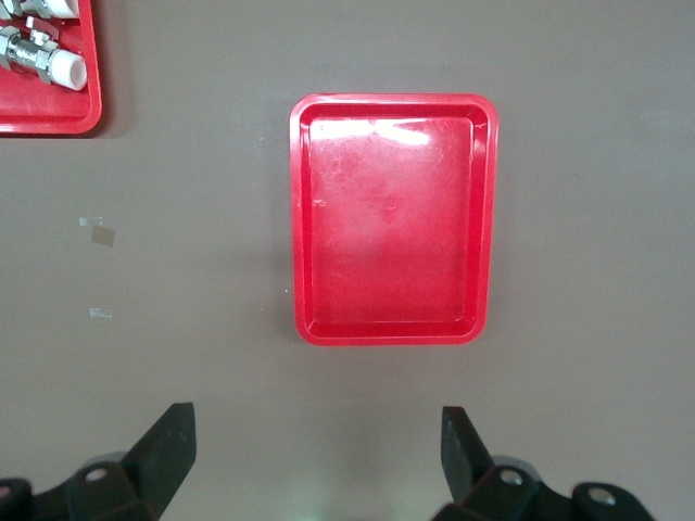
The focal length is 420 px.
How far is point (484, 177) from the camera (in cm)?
54.9
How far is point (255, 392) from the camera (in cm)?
62.8
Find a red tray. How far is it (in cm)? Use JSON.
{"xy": [392, 168], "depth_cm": 56.4}
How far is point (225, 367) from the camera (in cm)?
61.8
